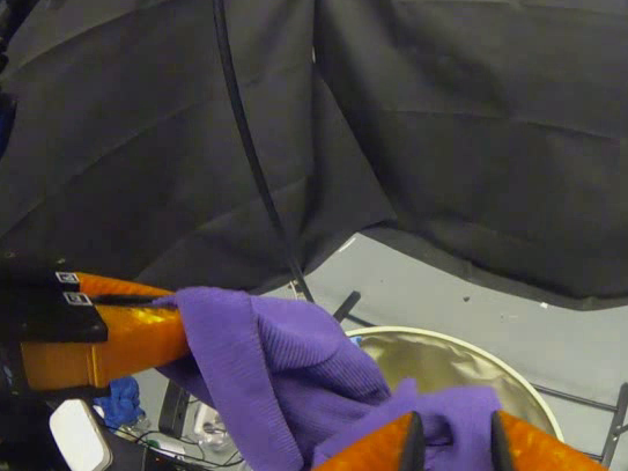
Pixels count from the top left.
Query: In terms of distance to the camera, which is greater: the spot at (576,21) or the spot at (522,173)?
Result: spot at (522,173)
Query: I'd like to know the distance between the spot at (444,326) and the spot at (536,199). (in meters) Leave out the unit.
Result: 0.53
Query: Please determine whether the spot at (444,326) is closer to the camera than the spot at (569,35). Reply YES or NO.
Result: NO
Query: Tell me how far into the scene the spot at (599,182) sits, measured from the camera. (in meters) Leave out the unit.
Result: 0.74
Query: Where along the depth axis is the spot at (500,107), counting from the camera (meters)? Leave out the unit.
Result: 0.80
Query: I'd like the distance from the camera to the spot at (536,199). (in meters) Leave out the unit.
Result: 0.89
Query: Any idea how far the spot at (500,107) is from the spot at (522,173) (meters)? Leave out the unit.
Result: 0.22
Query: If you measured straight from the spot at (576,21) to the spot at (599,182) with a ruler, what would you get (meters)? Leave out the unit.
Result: 0.49
